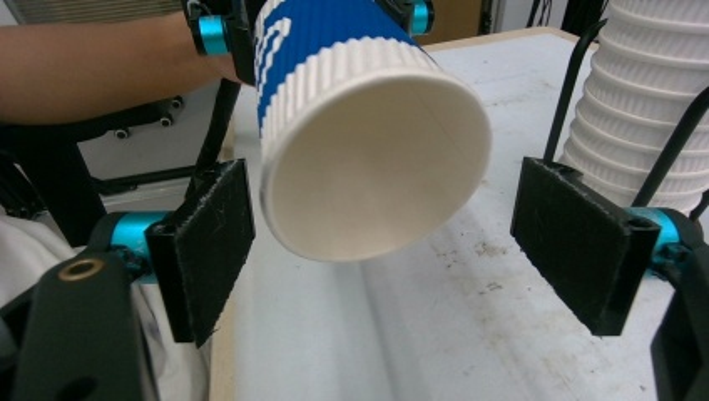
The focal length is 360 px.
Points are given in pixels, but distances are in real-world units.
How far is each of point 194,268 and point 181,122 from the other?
6.486 feet

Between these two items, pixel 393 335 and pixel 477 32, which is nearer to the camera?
pixel 393 335

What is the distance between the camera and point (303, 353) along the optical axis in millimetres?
205

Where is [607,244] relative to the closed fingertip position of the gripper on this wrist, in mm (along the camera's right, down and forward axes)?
(38, 2, -46)

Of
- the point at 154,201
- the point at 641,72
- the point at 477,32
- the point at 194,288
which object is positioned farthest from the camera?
the point at 477,32

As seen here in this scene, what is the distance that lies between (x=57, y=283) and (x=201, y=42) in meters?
0.114

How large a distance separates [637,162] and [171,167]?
159.1cm

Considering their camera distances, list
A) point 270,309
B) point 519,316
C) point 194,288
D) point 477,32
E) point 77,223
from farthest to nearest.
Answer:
point 477,32, point 77,223, point 270,309, point 519,316, point 194,288

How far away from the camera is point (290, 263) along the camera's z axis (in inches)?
10.18

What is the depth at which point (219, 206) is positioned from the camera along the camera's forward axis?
87 mm

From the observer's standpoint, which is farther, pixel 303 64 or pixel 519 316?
pixel 519 316

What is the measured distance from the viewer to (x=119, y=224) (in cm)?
8.2

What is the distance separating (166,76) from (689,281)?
364mm

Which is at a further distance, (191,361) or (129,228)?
(191,361)

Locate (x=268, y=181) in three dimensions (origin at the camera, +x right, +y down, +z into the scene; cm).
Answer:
(-2.3, -0.5, 9.6)

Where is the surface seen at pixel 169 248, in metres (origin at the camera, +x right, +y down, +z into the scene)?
(-0.035, 0.009, 0.068)

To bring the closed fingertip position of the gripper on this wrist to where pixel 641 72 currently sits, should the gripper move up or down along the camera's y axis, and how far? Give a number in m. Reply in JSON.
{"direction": "up", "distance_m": 0.067}

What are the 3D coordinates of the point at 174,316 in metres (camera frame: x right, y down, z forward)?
(-0.036, 0.024, 0.073)

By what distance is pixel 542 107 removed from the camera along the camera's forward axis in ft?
1.304

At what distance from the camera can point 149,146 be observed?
1659mm

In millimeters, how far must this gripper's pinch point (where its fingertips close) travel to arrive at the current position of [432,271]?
141

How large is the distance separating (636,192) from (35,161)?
0.513 meters

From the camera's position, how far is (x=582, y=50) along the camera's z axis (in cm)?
20.6

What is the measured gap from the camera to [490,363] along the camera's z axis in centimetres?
19.1

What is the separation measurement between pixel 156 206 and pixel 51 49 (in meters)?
1.126

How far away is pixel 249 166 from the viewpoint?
0.361 meters

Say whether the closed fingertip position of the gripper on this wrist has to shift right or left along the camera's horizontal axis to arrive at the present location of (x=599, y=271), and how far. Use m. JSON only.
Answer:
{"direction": "right", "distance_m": 0.038}
